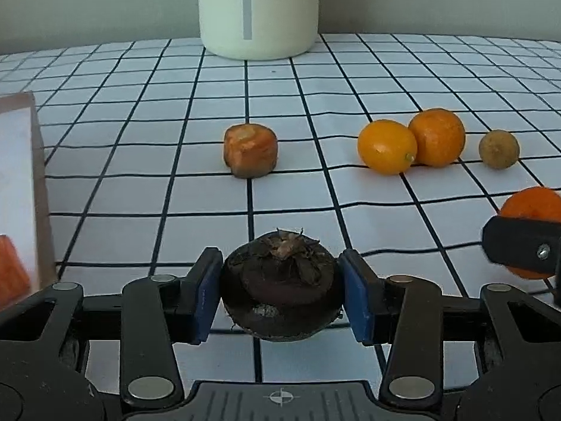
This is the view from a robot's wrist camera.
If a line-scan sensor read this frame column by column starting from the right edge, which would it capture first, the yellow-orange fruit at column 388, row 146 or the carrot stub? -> The yellow-orange fruit.
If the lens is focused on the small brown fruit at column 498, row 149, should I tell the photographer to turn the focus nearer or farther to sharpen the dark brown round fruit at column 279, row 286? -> Nearer.
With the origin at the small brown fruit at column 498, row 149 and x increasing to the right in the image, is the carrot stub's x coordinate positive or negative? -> Negative.
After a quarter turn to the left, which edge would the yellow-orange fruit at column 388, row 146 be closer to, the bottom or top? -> Top.
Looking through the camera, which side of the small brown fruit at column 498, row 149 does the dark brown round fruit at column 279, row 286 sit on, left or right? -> Left.
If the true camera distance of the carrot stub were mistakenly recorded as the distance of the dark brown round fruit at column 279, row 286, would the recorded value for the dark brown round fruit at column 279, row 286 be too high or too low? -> Too high.
